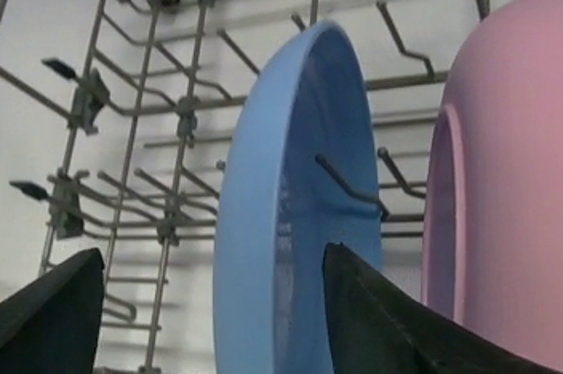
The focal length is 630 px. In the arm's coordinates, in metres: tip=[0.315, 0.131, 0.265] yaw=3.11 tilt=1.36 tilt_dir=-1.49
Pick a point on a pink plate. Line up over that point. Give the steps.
Pink plate: at (525, 226)
Going straight down, the gripper lands at: (247, 281)
Offset right in the image ≈ 0.068 m
Offset up in the image ≈ 0.004 m
Image right, in the arm's axes = (cos(yaw), sin(yaw)) = (cos(3.11), sin(3.11)) = (-1.000, 0.032)
Image up, in the arm's axes = (-sin(yaw), cos(yaw)) = (-0.032, -1.000)
Move = offset right × image right + offset up × image up = 0.068 × (-1.000, 0.032) + 0.004 × (-0.032, -1.000) = (-0.068, -0.002) m
Goal = tip + move = (0.315, 0.131) + (-0.068, -0.002) = (0.247, 0.129) m
Length of the move = √((-0.068)² + (-0.002)²) = 0.068 m
Lined up before moving (within 0.02 m)? 0.068 ≥ 0.02, so no
